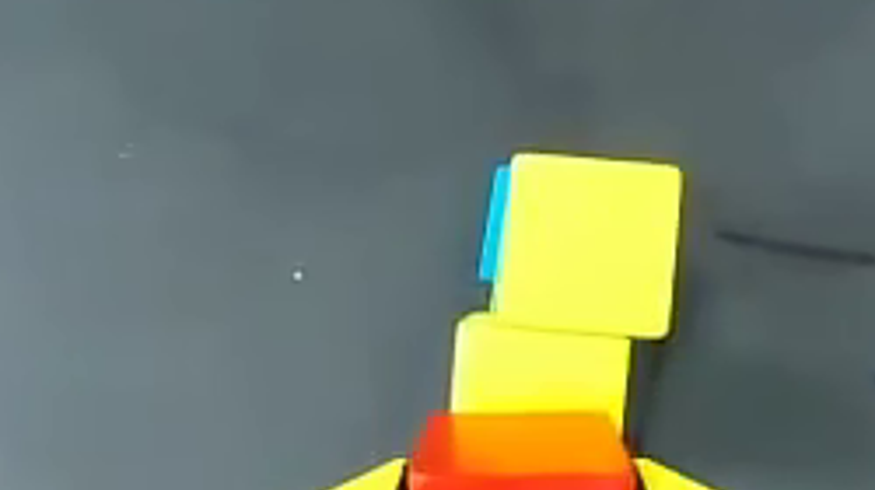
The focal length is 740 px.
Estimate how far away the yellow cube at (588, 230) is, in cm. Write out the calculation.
Actual span ~ 2.9 cm
Opposite edges: (579, 330), (596, 159)
Span in the image = sqrt((596 - 579)**2 + (330 - 159)**2) = 172 px
Distance from the camera = focal length * actual span / span in the image = 740 * 2.9 / 172 = 12.5 cm
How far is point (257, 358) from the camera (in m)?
0.214
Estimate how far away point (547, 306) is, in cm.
12.5
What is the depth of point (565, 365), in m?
0.124
